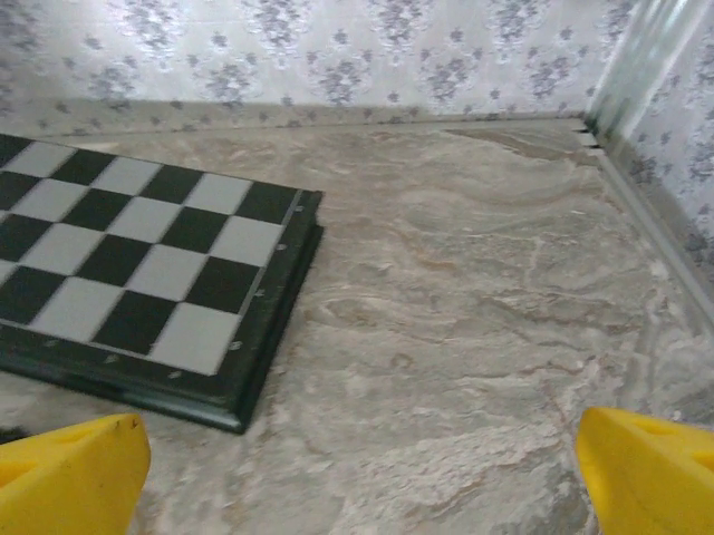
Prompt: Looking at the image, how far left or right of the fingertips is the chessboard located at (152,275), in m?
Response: 0.14 meters to the left.

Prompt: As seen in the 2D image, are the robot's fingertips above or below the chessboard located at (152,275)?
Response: In the 2D image, the robot's fingertips are below the chessboard located at (152,275).

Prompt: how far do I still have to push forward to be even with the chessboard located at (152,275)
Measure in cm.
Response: Something like 19 centimeters.

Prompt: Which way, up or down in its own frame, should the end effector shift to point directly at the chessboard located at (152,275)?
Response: It's down in the gripper's frame.

